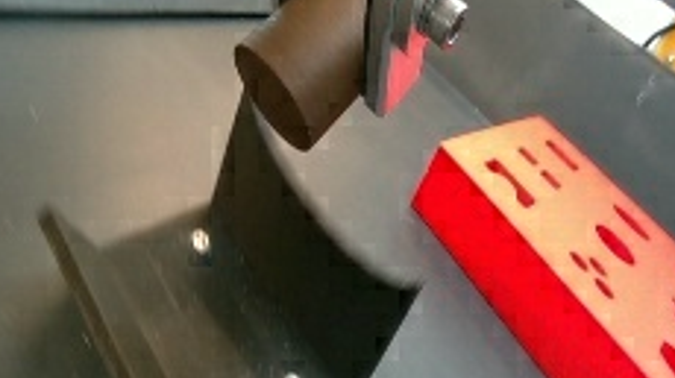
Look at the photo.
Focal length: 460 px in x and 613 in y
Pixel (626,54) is 5 inches above the table.
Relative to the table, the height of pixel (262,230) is 1 inch.
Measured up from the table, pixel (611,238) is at 2 inches.
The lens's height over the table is 8 inches.
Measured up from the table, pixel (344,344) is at 1 inch.
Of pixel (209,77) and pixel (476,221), pixel (476,221) is higher.
